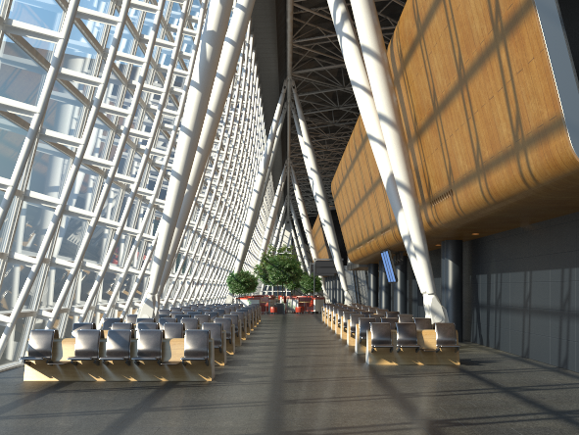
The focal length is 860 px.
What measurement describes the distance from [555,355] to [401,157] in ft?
22.0

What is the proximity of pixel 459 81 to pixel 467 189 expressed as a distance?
2.38 meters

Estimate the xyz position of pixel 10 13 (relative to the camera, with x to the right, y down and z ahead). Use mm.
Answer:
(-4126, -3001, 12971)

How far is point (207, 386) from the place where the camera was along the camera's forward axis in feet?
45.3

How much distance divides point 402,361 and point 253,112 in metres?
31.7

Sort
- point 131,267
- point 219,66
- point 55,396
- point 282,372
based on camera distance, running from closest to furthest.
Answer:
point 55,396 → point 282,372 → point 219,66 → point 131,267

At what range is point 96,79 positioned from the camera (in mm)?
15346

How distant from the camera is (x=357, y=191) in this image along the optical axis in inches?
1490

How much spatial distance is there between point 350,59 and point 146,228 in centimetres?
863

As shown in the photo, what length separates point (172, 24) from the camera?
81.3 feet

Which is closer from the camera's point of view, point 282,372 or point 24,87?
point 24,87

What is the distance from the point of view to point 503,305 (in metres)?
21.9

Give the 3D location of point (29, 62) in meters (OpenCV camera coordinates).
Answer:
(-4.23, -2.51, 14.23)

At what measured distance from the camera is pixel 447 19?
15.9m

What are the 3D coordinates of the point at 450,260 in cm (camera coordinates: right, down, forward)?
(478, 128, 2576)

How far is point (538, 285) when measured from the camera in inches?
743

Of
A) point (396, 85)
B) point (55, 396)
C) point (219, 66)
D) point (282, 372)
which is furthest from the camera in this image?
point (219, 66)

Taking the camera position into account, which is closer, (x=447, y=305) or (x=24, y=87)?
(x=24, y=87)

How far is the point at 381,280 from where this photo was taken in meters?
43.8

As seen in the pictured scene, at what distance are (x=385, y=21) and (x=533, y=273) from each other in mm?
35729

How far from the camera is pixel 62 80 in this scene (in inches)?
624

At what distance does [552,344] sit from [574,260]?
2207 mm
